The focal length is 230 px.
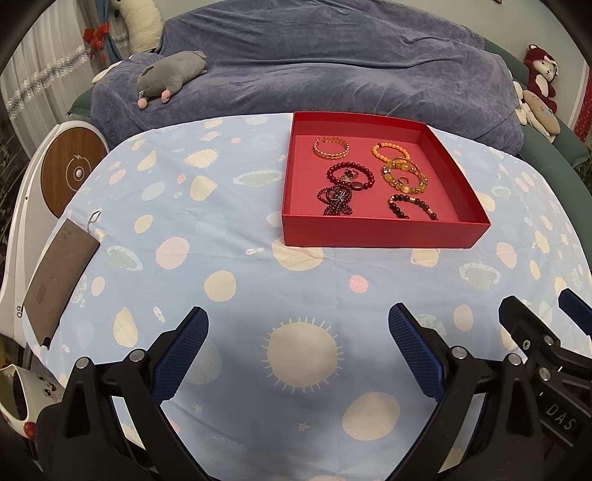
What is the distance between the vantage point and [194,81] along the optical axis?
813mm

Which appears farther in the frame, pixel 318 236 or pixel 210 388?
pixel 318 236

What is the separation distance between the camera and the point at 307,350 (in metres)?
0.182

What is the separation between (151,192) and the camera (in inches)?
12.20

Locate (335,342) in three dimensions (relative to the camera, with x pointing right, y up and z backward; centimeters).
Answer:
(3.4, -9.0, -18.5)

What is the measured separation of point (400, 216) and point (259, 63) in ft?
3.838

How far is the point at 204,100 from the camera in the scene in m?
0.745

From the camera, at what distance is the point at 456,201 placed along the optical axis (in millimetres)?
263

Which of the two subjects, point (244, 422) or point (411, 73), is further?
point (411, 73)

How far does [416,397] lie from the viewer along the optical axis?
5.80 inches

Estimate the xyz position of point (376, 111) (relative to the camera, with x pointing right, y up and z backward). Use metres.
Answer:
(0.310, 0.496, -0.741)

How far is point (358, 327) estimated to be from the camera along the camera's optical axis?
192 millimetres

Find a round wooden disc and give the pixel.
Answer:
[72, 172]

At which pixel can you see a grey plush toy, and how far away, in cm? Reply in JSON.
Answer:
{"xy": [170, 76], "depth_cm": 70.2}

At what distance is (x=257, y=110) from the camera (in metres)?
0.767

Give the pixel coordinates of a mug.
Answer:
[22,400]

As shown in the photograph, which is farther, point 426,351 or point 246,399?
point 246,399

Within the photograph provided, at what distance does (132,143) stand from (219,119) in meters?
0.248

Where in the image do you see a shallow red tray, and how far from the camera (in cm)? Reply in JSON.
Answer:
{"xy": [385, 231], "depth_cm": 21.3}

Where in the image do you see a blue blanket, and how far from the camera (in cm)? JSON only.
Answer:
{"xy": [315, 67], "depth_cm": 80.7}

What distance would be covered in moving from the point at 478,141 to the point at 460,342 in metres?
1.040

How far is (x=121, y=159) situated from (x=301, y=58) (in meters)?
1.002

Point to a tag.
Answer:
(59, 270)
